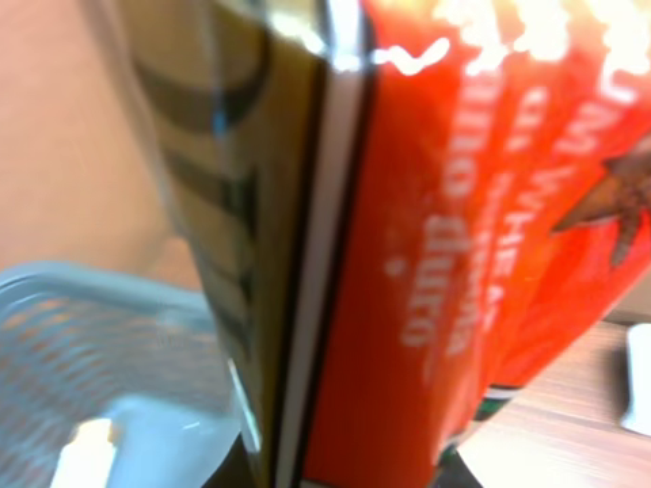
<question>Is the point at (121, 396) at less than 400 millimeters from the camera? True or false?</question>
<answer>false</answer>
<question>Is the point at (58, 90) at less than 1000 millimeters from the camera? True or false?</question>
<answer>true</answer>
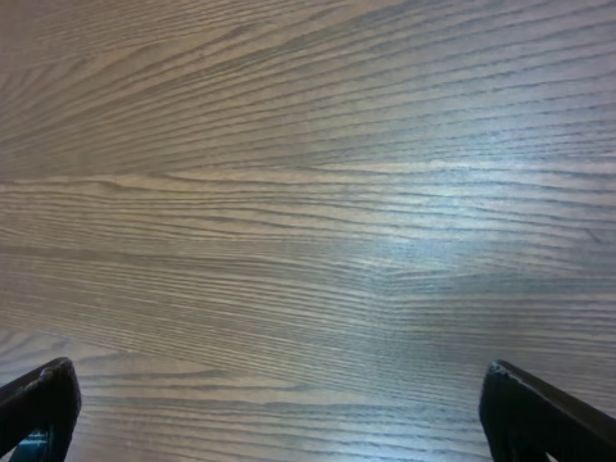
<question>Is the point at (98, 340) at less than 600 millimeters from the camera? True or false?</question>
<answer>true</answer>
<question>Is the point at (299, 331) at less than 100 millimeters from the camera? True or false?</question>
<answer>false</answer>
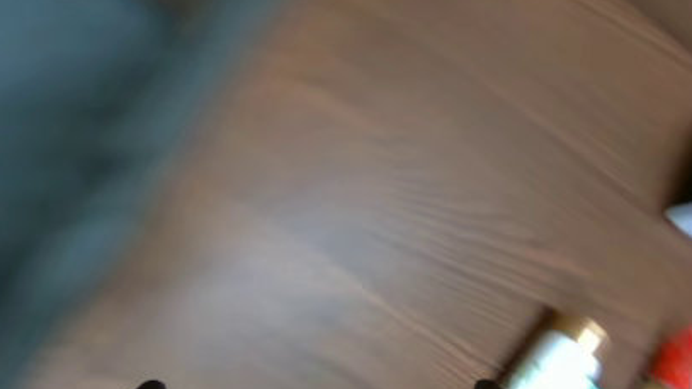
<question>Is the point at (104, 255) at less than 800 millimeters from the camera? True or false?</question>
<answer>true</answer>
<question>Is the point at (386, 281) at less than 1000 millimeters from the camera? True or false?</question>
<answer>true</answer>
